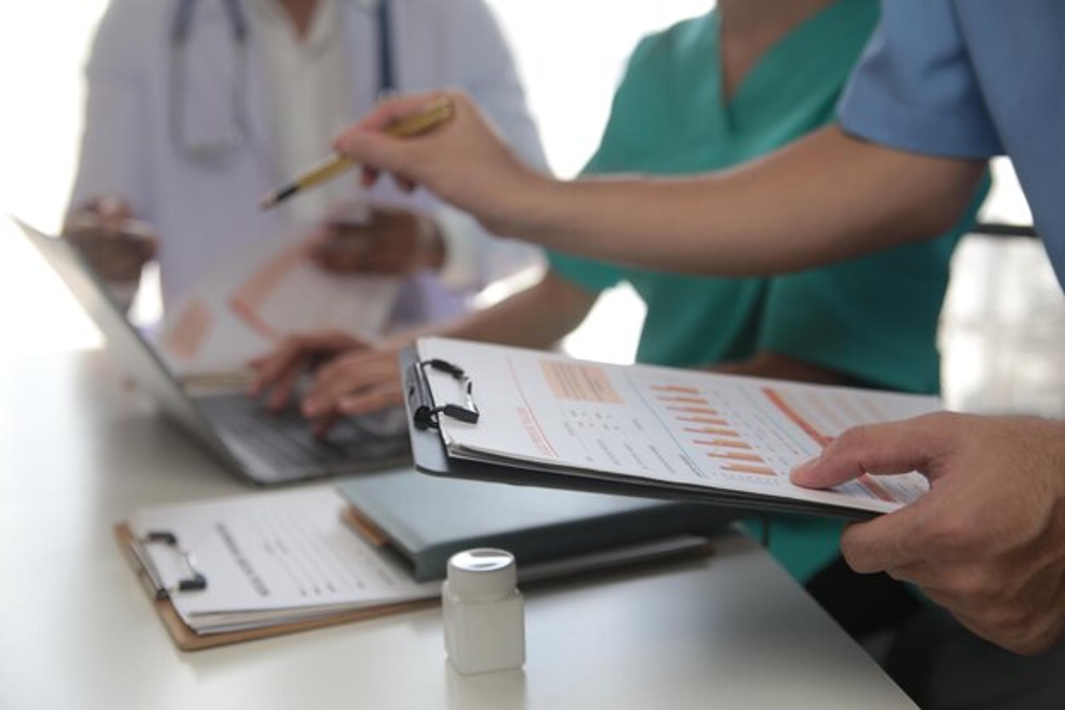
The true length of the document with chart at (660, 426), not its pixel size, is 11 in.
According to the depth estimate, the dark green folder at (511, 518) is 41 in from the camera.
